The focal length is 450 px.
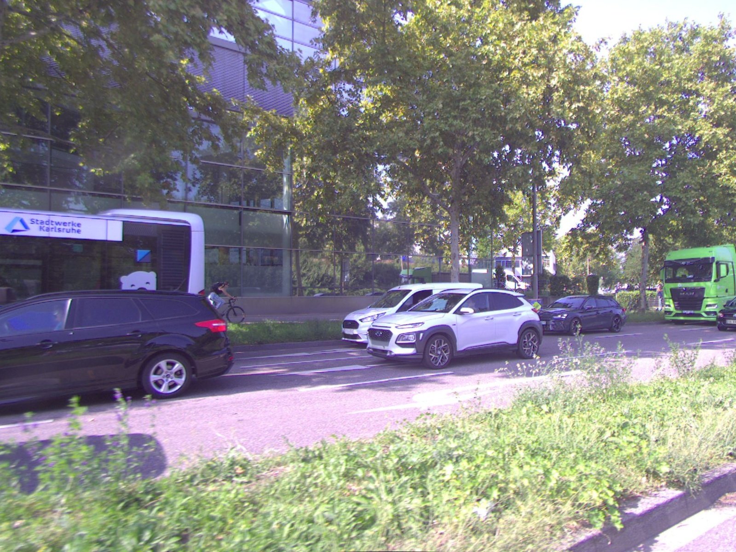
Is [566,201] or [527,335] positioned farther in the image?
[566,201]

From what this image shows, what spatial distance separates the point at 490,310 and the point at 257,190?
27247 mm

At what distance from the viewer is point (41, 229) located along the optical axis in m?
8.09

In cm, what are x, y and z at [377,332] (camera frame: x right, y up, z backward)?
(20, -108, -905)

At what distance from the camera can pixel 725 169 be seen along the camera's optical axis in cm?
2042

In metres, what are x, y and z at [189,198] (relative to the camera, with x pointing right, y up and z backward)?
(-8.52, 3.58, -22.28)

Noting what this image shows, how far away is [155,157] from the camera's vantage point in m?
11.9

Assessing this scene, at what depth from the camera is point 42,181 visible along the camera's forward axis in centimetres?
1952

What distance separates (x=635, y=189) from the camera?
72.7 feet

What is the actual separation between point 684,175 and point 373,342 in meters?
20.0

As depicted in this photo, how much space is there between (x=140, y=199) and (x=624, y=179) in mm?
20116

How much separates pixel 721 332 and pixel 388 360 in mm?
13114

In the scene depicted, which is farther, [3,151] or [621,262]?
[621,262]

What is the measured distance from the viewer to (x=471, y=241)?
68.5 feet

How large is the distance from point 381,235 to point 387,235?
504 mm

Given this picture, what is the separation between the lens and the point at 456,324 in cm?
897

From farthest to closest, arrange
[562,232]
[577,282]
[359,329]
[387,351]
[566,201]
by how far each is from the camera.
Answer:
[577,282] > [562,232] > [566,201] > [359,329] > [387,351]

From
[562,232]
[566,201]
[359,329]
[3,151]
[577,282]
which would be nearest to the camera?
[359,329]

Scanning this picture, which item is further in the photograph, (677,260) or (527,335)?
(677,260)

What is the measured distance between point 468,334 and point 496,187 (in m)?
10.8

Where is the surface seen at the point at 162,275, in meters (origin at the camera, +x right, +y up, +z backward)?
(-4.00, 0.01, -9.08)

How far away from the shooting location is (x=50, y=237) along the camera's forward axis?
8127mm

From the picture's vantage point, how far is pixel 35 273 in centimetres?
810
